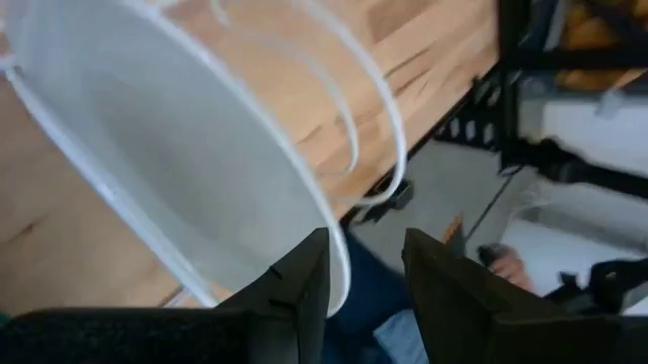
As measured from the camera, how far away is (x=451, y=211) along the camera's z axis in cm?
214.1

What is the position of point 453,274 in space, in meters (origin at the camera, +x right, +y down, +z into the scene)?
(0.027, 0.019, 0.071)

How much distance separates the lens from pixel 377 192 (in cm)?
49.8

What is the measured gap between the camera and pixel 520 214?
11.602 feet

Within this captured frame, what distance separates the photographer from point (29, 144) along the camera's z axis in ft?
0.74

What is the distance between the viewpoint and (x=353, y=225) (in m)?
0.48

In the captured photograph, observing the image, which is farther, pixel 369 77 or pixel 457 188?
pixel 457 188

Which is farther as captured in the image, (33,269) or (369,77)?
(369,77)

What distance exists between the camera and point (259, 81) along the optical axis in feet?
1.09

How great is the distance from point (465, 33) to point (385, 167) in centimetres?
29.1

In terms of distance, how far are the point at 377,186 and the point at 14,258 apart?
40.7 cm

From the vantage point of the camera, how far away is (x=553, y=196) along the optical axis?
329.9cm

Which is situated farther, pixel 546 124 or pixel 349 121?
pixel 546 124

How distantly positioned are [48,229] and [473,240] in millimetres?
2739

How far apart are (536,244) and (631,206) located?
821mm

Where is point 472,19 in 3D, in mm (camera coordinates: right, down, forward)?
(258, -295, 578)

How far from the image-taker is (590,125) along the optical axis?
8.797ft
